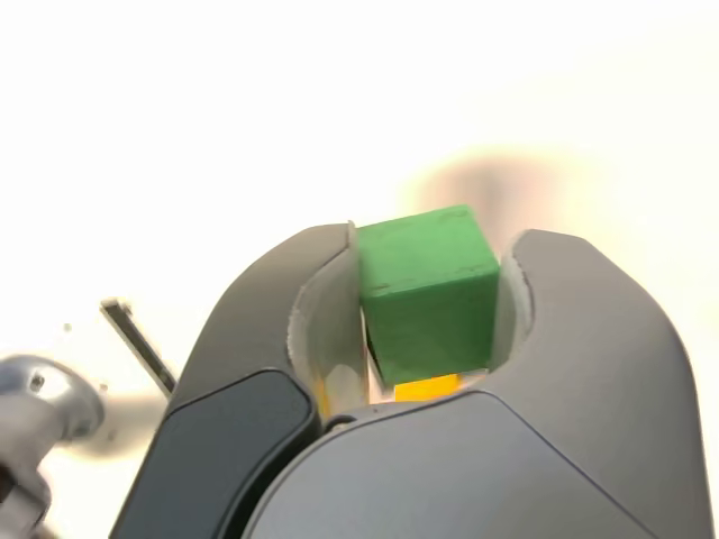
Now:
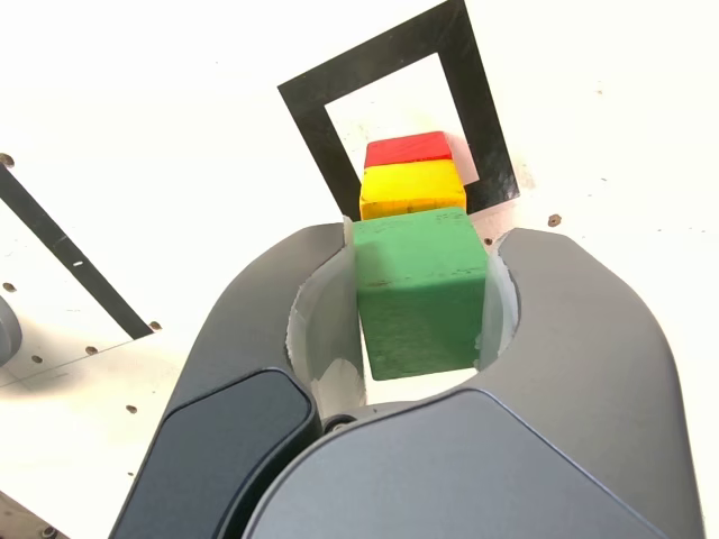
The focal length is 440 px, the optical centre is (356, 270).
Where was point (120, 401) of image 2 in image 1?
hidden
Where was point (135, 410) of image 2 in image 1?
hidden
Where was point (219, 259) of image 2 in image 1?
hidden
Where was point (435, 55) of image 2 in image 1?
hidden
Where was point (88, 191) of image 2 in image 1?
[183, 333]
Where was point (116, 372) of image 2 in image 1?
hidden
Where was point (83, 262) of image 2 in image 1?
[167, 376]
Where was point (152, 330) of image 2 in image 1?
hidden
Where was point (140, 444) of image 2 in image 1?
hidden
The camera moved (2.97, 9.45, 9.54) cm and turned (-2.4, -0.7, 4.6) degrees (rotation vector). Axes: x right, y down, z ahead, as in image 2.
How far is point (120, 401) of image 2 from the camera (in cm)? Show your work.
In image 1: hidden, so can't triangulate
Estimated depth ≈ 36.5 cm
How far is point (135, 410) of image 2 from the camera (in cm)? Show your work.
In image 1: hidden, so can't triangulate
Estimated depth ≈ 37.0 cm
